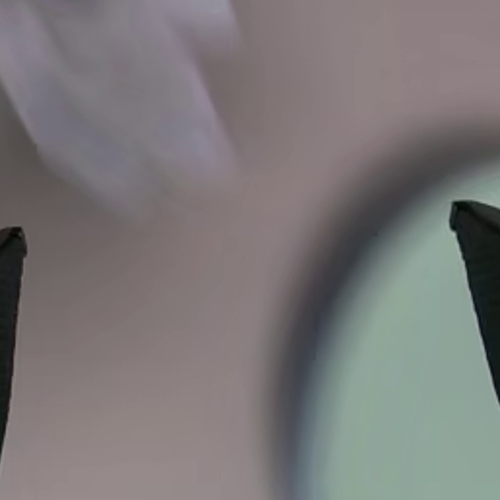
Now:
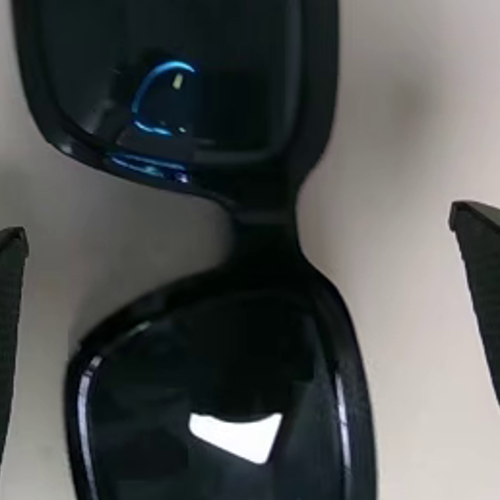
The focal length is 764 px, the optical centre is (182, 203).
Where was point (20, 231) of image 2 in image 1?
on the gripper
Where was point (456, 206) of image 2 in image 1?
on the gripper
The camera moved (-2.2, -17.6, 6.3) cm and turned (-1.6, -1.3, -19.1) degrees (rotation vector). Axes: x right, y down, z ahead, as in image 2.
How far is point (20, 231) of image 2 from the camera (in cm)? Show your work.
Same point in image 1: it moves with the camera, so can't triangulate
Depth ≈ 13.2 cm
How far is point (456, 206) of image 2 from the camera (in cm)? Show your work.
Same point in image 1: it moves with the camera, so can't triangulate
Depth ≈ 12.3 cm
